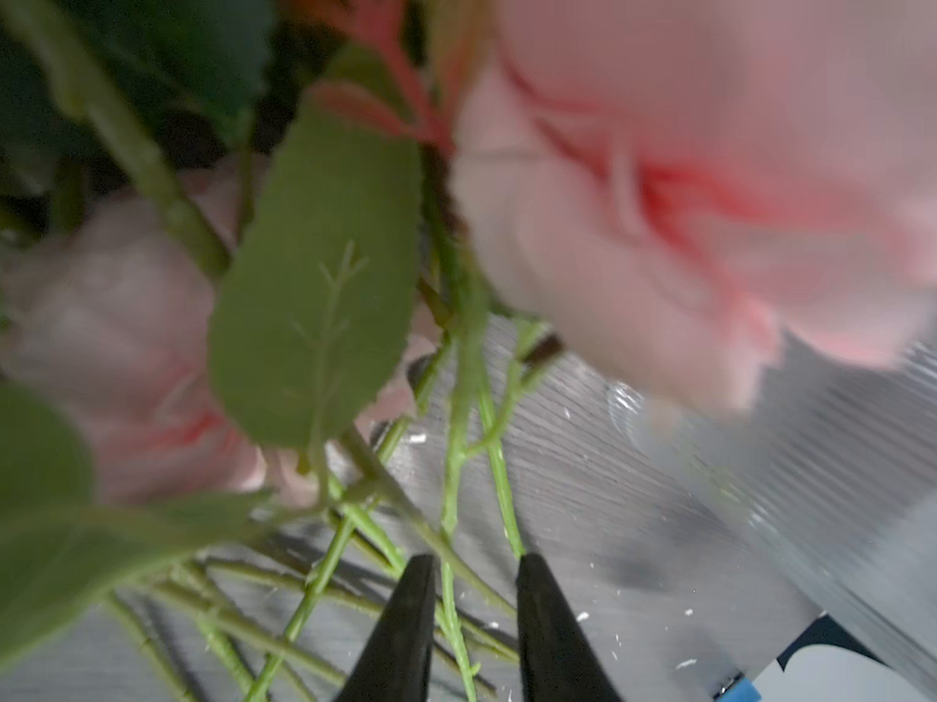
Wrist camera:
Suppose a sound pulse were emitted from the camera. Which would it hit sooner, the long stem near (119, 608) or the pink ruffled bloom near (112, 299)? Format: JSON
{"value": "the pink ruffled bloom"}

If fog creeps into the image from the bottom edge, which of the long stem near (119, 608) or the big leaf near (302, 398) is swallowed first? Format: JSON
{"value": "the long stem"}

If a divider were set up midway between the pink ruffled bloom near (112, 299) and the big leaf near (302, 398), which compartment would the big leaf near (302, 398) end up in, from the camera's view: left or right? Format: JSON
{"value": "right"}

Of the long stem near (119, 608) or the big leaf near (302, 398), which one would someone be wrong to call the one on the left in this photo? Format: JSON
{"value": "the big leaf"}

Suppose the long stem near (119, 608) stays put and the gripper edges left from the camera's view. Does the gap between them shrink? Format: JSON
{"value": "yes"}

